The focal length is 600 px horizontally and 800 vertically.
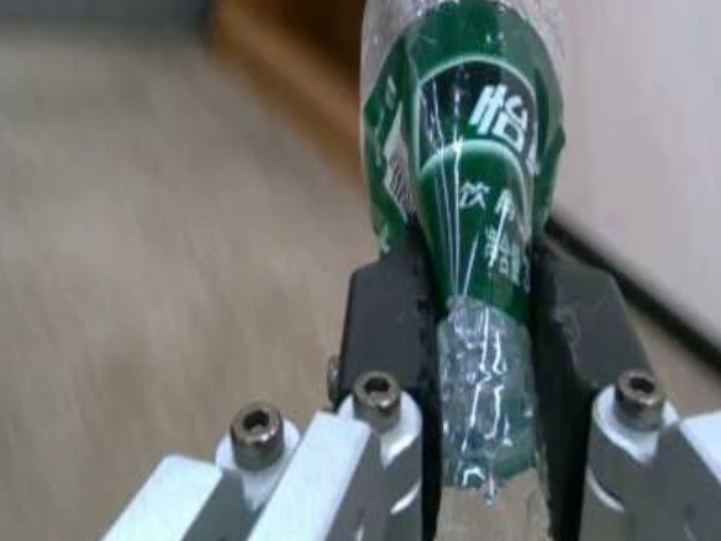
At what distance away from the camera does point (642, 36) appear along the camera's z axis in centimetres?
95.7

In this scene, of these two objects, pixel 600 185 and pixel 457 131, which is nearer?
pixel 457 131

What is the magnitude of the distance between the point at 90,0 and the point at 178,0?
0.161 m

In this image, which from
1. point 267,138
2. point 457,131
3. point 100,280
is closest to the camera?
point 457,131

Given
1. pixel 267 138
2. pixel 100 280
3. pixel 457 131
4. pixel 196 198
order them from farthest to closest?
pixel 267 138 > pixel 196 198 > pixel 100 280 > pixel 457 131

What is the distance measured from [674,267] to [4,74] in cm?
103.6

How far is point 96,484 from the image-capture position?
461 millimetres

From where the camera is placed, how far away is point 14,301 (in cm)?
55.8

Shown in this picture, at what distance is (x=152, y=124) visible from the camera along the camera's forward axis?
88.6 cm

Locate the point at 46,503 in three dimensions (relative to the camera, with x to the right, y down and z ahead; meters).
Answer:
(-0.215, 0.120, 0.437)

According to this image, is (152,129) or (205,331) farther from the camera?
(152,129)

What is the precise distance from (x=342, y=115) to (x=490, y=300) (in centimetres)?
91.9

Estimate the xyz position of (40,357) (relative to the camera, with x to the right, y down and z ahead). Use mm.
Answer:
(-263, 54, 524)

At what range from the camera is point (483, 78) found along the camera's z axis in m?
0.118

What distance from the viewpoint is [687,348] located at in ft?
3.323

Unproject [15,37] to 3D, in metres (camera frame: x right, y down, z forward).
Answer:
(-0.470, -0.240, 0.870)

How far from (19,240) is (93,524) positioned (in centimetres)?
27.6

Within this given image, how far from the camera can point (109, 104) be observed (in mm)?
878

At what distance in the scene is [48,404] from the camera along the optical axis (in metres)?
0.496

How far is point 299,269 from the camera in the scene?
0.765m

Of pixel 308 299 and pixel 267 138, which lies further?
pixel 267 138

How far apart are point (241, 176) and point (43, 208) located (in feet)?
0.896

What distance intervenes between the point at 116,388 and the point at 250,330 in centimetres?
15.2
